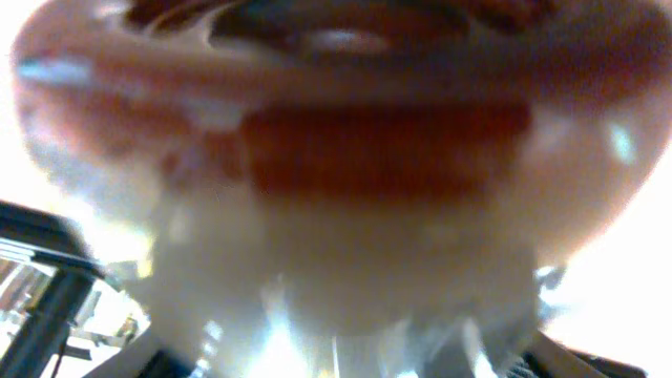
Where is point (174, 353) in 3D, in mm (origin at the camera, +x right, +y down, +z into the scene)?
(-30, 32, 65)

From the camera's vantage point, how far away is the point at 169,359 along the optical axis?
2.46 inches

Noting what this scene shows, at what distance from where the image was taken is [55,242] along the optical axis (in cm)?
21.0

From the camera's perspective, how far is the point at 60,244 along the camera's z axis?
0.210 meters

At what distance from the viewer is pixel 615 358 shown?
26.2 centimetres

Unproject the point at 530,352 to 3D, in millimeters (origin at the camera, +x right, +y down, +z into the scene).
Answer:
(35, 29, 60)

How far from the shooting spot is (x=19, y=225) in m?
0.207

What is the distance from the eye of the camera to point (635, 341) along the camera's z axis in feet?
0.741

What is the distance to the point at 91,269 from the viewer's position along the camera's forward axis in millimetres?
218

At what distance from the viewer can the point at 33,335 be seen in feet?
0.666

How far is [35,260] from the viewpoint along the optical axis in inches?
8.50
